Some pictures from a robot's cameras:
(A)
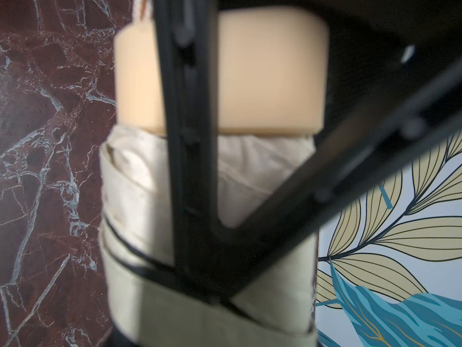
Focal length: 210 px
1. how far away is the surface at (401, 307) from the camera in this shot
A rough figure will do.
Roughly 48 cm.
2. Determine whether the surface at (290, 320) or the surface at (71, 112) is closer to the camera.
The surface at (290, 320) sits closer.
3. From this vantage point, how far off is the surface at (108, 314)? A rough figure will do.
29 cm or so.
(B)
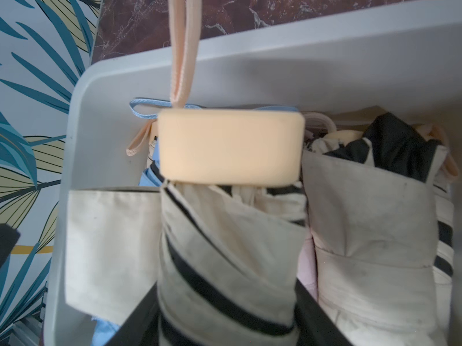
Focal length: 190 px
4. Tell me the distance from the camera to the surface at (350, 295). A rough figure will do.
Roughly 12 cm from the viewpoint.
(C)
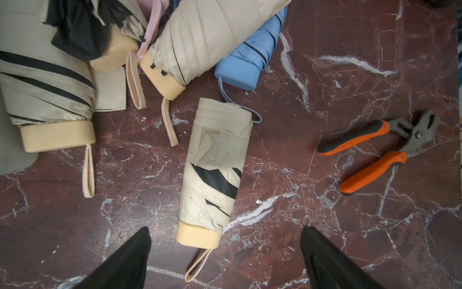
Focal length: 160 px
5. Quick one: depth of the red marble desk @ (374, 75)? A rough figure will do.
Around 25 cm.
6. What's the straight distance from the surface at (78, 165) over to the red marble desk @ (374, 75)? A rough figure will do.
Close to 42 cm.
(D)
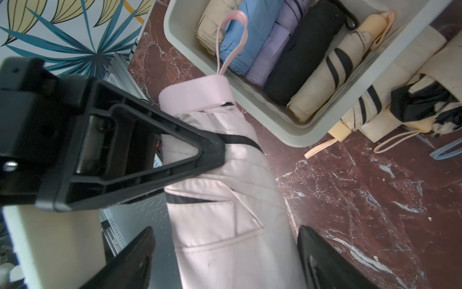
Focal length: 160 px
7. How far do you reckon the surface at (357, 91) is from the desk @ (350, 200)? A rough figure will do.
I get 22 cm.
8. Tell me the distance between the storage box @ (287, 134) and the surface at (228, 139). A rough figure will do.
Close to 12 cm.
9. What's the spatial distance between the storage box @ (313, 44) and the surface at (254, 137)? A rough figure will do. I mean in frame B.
Best guess: 7 cm.
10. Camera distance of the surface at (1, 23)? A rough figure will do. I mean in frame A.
It's 23 cm away.
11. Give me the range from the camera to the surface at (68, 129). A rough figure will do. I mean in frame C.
Depth: 17 cm.
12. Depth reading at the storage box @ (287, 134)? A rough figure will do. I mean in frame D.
Its depth is about 19 cm.
